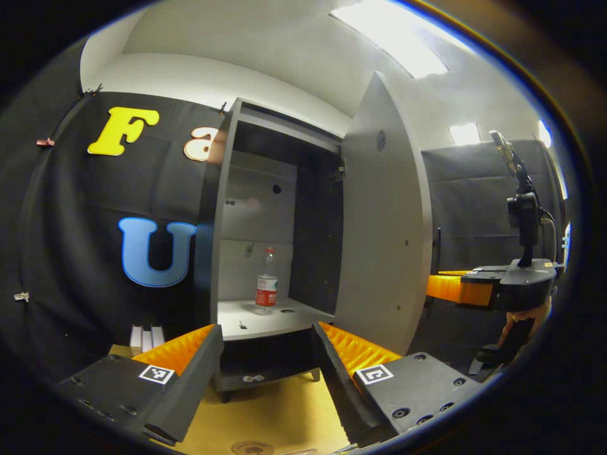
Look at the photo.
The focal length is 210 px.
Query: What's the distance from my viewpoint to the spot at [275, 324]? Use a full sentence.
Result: The spot at [275, 324] appears at a camera distance of 48.3 centimeters.
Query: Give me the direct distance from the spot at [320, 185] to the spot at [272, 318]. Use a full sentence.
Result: The spot at [320, 185] and the spot at [272, 318] sit about 53.0 centimeters from each other.
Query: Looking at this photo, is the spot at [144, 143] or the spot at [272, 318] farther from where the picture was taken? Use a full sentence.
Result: From the camera's viewpoint, the farther of the spot at [144, 143] and the spot at [272, 318] is the spot at [144, 143].
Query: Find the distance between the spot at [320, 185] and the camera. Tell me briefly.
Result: The spot at [320, 185] is at a depth of 72.0 centimeters.
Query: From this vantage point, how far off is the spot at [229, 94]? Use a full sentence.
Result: The range from the camera to the spot at [229, 94] is 103.6 centimeters.
